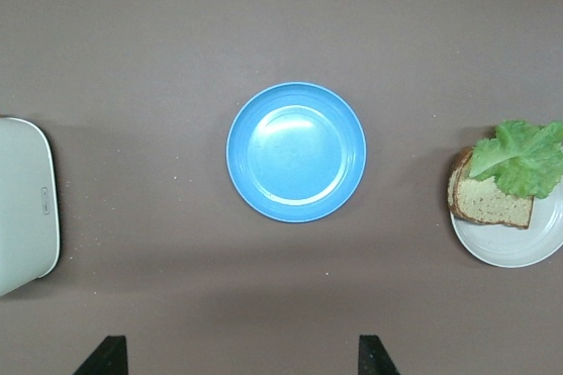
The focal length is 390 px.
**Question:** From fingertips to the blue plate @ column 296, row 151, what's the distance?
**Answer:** Around 432 mm, I'd say.

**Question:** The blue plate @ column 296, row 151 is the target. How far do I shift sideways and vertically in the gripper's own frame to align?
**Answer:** It's 50 mm to the right and 90 mm up in the gripper's frame.

